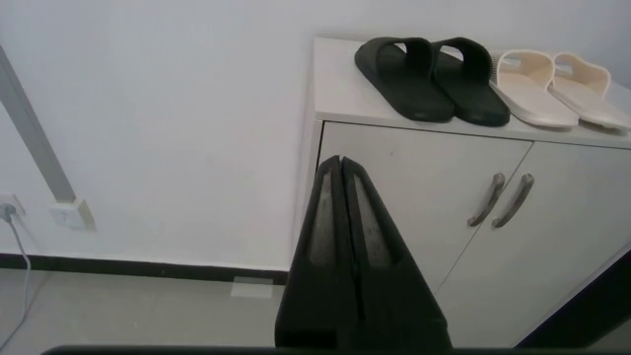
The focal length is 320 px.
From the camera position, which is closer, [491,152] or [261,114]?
[491,152]

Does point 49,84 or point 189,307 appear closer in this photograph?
point 49,84

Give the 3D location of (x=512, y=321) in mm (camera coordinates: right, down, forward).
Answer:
(349, 250, 559)

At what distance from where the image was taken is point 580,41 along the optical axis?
0.518m

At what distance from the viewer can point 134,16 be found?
0.466 metres

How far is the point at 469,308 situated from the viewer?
0.528 metres

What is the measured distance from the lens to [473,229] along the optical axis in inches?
15.81

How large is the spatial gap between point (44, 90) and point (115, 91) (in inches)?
4.64

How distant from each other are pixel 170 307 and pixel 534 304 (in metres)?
0.779

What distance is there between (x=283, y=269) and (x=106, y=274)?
1.503 ft

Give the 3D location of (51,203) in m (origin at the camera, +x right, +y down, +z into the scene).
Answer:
(-0.560, 0.050, 0.675)

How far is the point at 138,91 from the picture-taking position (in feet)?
1.752

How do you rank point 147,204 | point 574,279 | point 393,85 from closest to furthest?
point 393,85 < point 574,279 < point 147,204

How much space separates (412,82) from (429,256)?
0.237 meters

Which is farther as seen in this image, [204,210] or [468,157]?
[204,210]

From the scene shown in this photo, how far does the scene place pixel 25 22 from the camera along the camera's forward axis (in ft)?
1.535

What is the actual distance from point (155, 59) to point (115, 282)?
0.606 m

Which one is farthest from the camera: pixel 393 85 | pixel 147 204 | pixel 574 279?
pixel 147 204

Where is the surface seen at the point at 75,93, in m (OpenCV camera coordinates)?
(-0.403, -0.147, 0.534)

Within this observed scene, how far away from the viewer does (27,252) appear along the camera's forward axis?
77.5 cm

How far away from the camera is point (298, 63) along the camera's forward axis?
511mm

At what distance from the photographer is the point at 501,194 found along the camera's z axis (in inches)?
14.26

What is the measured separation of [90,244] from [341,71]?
0.748 meters
